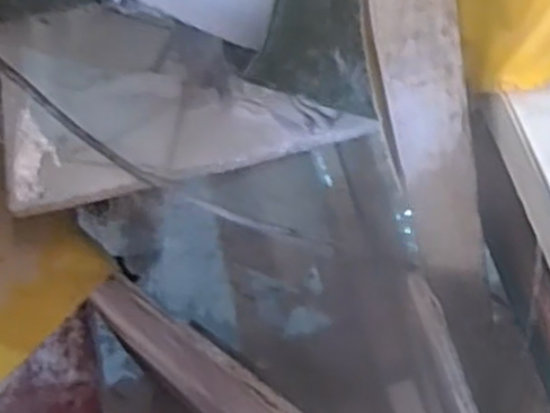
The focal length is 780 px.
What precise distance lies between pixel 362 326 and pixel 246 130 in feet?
2.08

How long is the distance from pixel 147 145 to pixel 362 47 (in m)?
0.26

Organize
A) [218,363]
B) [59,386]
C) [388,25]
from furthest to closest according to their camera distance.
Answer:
[59,386] → [218,363] → [388,25]

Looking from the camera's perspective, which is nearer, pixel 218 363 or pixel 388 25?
pixel 388 25

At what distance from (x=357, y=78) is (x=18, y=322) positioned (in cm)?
37.9

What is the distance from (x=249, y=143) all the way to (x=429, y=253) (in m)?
0.22

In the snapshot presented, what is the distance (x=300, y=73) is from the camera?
654 millimetres

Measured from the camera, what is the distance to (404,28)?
62.4 centimetres

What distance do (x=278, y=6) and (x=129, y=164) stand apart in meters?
0.27

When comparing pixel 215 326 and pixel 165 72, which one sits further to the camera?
pixel 215 326

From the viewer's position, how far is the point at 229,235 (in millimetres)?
1594

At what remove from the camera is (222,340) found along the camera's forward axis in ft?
4.82

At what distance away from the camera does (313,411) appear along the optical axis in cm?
138.4

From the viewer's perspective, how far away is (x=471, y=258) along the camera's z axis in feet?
2.66

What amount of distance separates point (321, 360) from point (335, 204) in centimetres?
28.0

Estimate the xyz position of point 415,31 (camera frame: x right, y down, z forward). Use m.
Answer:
(0.113, -0.141, 0.625)

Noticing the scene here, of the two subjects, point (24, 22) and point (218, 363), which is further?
point (24, 22)

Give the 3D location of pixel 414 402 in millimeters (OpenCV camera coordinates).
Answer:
(206, 290, 1135)

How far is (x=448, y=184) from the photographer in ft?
2.46

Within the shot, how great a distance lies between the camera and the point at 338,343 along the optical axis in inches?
54.09

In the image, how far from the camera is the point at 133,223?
161.3 cm

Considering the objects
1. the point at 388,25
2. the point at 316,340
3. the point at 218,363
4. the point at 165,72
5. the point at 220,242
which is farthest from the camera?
the point at 220,242

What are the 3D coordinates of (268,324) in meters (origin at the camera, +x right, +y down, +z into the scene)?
(-0.010, 0.223, 1.482)
